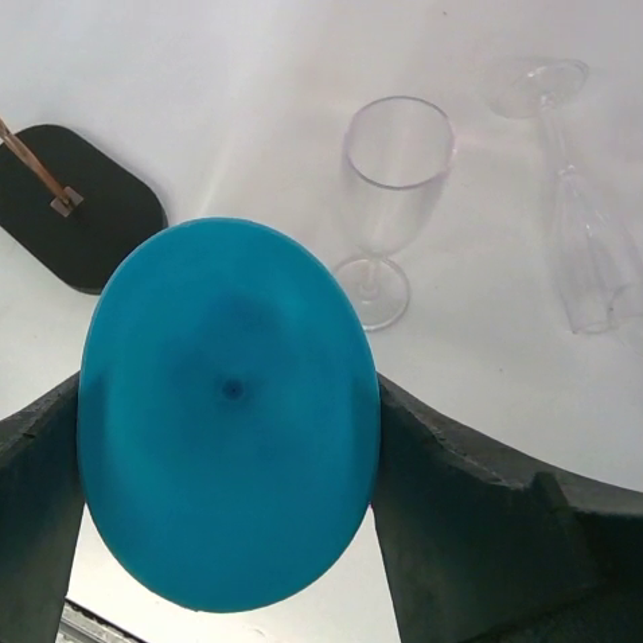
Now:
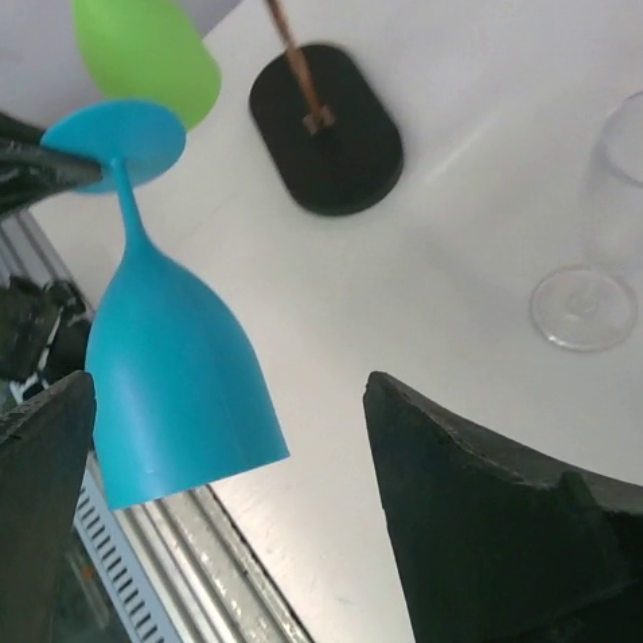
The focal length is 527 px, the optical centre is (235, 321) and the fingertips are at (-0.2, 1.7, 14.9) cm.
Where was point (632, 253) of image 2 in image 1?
[397, 240]
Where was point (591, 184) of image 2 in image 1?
[348, 188]
